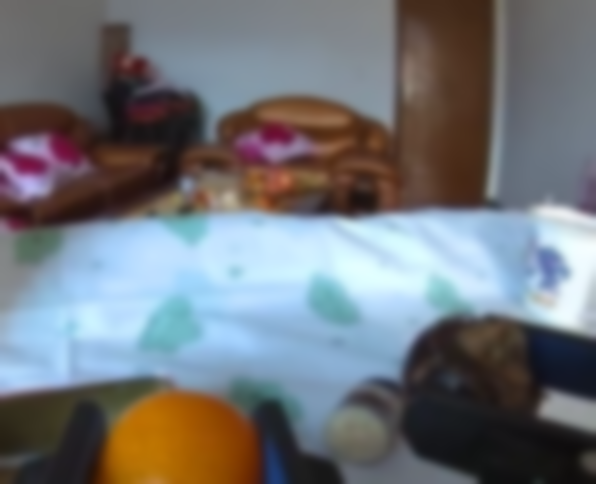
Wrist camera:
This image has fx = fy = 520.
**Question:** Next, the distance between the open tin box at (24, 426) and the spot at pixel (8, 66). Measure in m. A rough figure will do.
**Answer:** 3.6m.

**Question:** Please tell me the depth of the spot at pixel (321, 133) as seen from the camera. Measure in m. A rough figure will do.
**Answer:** 3.9m.

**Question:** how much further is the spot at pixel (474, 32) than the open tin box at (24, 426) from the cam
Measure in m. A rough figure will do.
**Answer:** 3.8m.

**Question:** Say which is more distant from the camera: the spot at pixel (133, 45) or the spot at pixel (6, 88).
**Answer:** The spot at pixel (133, 45).

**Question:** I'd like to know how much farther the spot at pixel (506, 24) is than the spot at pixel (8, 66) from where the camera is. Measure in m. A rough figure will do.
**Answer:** 0.8m.

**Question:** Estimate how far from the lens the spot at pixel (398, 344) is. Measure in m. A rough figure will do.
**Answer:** 0.4m.

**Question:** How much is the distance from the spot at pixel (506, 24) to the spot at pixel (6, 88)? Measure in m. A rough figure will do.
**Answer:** 4.0m.

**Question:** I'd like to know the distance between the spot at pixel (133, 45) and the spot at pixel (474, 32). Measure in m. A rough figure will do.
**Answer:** 3.0m.

